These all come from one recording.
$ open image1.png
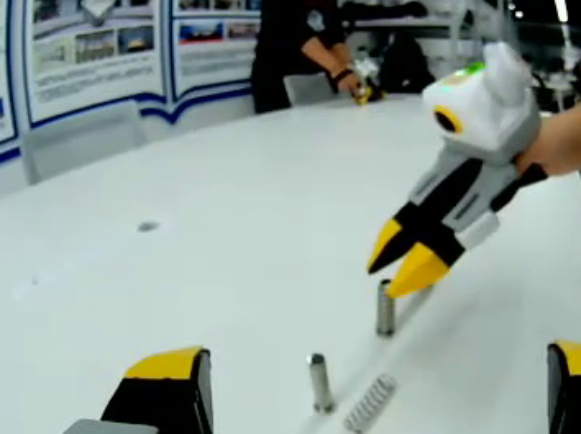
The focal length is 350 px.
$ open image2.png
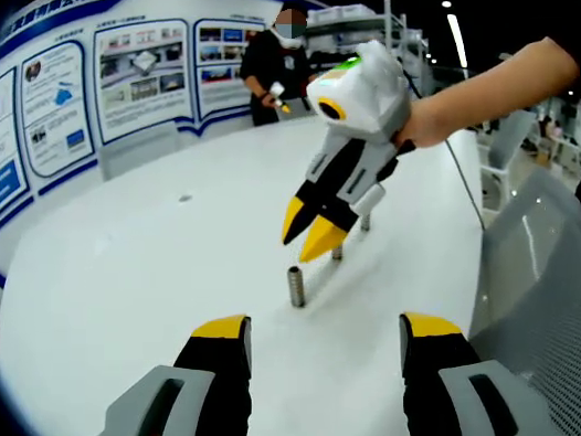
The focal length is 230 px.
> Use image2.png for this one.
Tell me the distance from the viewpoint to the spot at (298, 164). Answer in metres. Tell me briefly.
Depth: 0.672 m.
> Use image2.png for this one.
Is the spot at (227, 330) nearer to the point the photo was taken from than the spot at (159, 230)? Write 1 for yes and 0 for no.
1
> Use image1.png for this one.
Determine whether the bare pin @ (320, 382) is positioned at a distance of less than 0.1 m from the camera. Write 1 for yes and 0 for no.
0
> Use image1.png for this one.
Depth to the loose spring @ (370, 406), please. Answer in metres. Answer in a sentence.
The camera is 0.226 m from the loose spring @ (370, 406).
